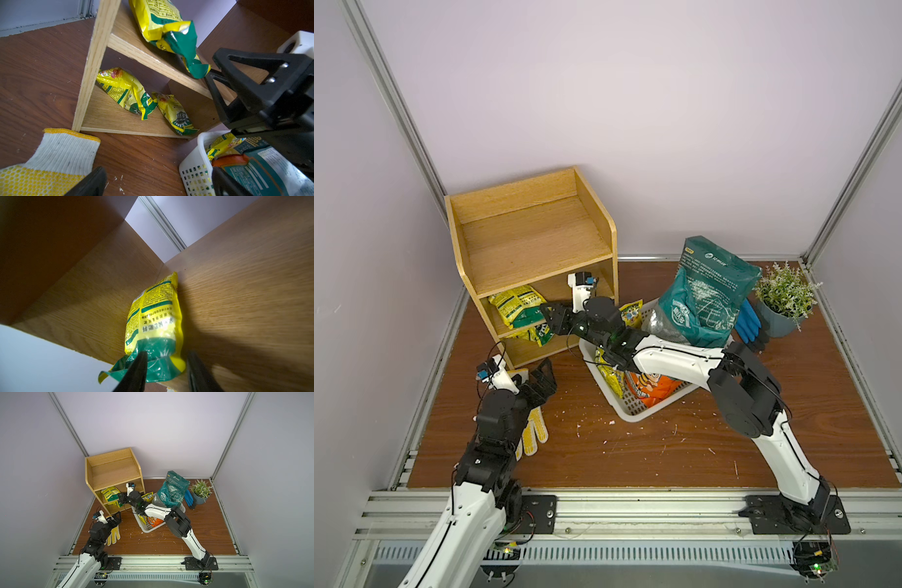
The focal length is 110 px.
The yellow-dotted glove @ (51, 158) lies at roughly 14.6 centimeters from the camera.
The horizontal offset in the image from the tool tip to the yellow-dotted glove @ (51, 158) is 14.2 centimeters left.
